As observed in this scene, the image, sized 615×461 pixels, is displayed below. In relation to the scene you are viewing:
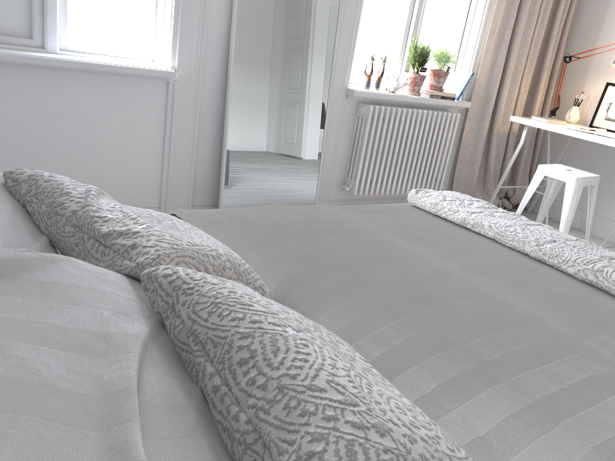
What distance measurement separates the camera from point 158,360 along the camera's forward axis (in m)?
0.66

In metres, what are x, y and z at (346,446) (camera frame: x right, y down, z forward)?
(0.03, 0.20, 0.48)

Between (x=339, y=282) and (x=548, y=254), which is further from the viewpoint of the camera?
(x=548, y=254)

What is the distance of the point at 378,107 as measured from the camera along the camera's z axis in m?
3.39

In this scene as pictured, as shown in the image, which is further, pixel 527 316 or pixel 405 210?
pixel 405 210

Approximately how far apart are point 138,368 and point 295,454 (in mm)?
228

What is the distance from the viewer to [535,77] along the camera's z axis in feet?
13.5

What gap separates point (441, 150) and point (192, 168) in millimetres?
1830

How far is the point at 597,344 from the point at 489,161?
311cm

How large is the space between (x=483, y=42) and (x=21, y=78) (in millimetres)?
2990

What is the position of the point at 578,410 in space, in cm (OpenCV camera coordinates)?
(42, 28, 83)

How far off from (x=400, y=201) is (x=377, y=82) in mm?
946

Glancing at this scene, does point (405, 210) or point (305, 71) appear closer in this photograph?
point (405, 210)

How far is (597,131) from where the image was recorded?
3.48 meters

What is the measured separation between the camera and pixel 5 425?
465mm

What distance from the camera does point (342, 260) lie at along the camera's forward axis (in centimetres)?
122

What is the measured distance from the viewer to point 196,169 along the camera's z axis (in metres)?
3.03

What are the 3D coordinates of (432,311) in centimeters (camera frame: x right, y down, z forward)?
(24, 16, 104)

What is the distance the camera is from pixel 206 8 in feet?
8.88

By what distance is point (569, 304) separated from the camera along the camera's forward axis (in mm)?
1316

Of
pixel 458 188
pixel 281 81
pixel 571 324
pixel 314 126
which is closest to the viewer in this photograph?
pixel 571 324

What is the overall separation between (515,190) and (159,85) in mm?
2939

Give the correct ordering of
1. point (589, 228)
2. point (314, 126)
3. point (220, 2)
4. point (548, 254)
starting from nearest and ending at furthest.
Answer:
point (548, 254)
point (220, 2)
point (314, 126)
point (589, 228)
